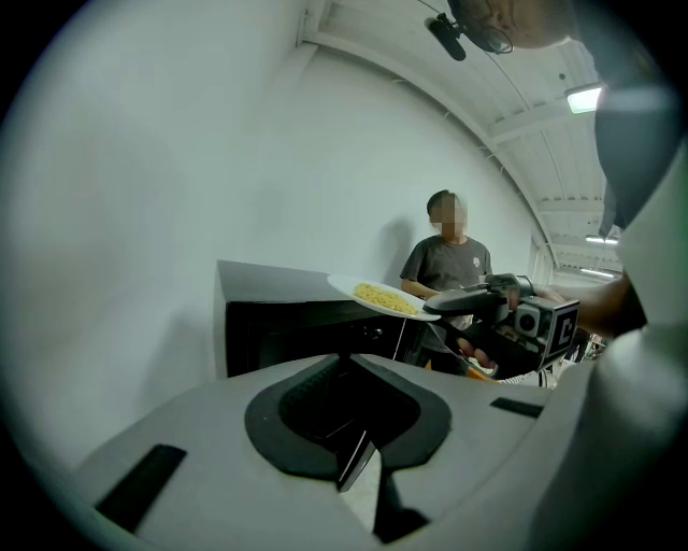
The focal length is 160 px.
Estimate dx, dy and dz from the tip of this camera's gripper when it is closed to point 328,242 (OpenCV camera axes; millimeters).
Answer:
(-112, -254, 869)

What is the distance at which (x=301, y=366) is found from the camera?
91 mm

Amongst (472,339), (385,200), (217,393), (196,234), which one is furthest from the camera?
(385,200)

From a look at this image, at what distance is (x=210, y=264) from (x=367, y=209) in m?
1.00

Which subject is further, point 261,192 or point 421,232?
point 421,232

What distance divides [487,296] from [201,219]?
1.03 m

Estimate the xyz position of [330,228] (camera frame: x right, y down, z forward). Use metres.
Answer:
(-0.090, -0.286, 0.970)

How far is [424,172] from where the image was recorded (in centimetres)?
114.5

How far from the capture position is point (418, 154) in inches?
43.47

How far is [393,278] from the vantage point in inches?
47.09

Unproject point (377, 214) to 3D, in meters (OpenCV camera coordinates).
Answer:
(0.223, -0.416, 1.064)

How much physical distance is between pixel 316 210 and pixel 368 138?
2.242ft

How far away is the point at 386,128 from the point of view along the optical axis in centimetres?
98.5

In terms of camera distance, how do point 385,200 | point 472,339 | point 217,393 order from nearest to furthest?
1. point 217,393
2. point 472,339
3. point 385,200

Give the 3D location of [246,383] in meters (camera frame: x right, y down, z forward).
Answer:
(-0.050, 0.055, 0.066)

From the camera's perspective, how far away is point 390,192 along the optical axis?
1.07 meters

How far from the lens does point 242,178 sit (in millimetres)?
726

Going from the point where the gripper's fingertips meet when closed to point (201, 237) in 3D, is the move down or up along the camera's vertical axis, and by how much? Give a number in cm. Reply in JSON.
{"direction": "up", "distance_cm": 24.6}

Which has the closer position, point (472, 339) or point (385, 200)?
point (472, 339)

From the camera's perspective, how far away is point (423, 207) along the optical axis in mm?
1189

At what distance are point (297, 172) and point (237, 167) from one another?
0.34 meters

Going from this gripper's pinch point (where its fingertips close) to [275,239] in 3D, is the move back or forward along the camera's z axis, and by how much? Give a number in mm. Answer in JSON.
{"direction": "forward", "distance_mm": 745}

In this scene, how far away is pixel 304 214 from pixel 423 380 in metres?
0.96

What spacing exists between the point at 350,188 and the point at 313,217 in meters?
0.32

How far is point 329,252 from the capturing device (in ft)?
3.25

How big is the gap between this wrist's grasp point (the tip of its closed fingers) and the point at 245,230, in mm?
915

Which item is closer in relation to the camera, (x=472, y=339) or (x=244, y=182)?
(x=472, y=339)
